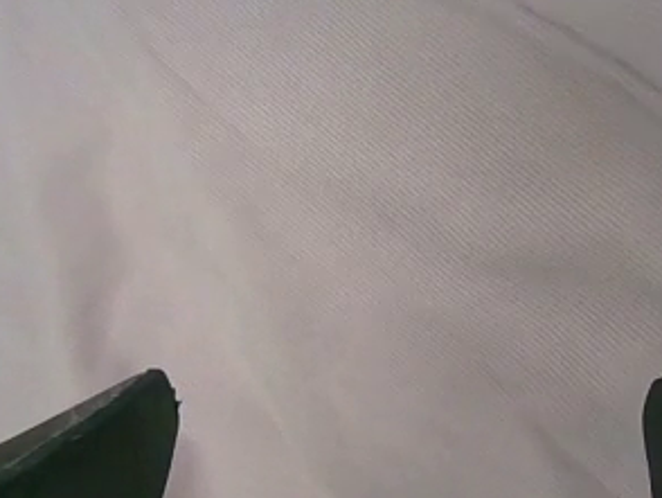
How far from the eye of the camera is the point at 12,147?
31.8 cm

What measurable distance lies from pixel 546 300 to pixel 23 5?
19.6cm

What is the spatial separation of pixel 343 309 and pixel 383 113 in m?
0.059

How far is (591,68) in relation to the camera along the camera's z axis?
8.56 inches

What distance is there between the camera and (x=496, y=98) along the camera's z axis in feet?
0.758

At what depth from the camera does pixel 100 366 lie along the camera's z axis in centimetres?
31.5

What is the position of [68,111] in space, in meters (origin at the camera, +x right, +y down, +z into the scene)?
(-0.084, -0.044, 0.303)

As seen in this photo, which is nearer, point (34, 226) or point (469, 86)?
point (469, 86)

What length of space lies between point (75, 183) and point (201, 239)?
52mm

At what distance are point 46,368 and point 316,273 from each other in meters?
0.120

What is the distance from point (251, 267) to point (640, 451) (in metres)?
0.128

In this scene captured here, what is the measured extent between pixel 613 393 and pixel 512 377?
0.028m

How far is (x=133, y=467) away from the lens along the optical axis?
13.4 centimetres

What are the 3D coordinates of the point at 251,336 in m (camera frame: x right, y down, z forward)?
(-0.024, 0.028, 0.282)

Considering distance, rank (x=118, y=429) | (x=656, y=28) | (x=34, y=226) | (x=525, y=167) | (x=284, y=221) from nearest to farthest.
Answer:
(x=118, y=429), (x=656, y=28), (x=525, y=167), (x=284, y=221), (x=34, y=226)

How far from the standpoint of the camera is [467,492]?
0.253m

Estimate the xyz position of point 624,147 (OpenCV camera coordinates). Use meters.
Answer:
(0.074, -0.026, 0.216)

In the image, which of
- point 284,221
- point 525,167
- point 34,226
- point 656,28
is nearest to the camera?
point 656,28

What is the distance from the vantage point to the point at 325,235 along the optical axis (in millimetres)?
263

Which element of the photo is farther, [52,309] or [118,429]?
[52,309]

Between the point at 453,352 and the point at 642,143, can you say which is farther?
the point at 453,352

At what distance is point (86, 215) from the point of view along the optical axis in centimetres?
30.6

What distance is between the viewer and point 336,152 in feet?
0.842
